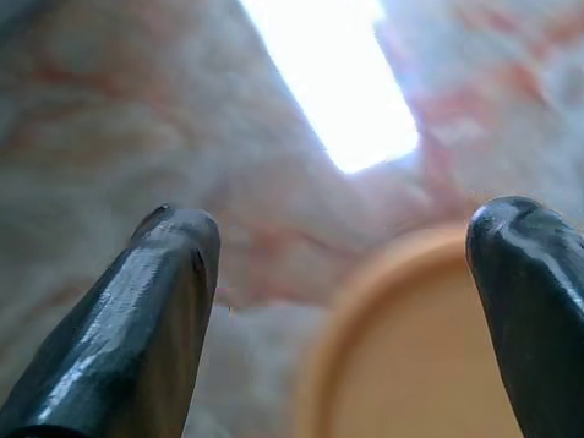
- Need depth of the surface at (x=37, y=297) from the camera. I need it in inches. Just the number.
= 13.7
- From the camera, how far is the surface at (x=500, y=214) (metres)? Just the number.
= 0.092
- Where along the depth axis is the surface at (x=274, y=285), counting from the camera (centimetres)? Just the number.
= 26.8
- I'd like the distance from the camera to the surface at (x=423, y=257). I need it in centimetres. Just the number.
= 23.2
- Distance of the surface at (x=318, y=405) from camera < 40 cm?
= yes
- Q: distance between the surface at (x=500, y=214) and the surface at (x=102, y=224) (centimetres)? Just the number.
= 31.9
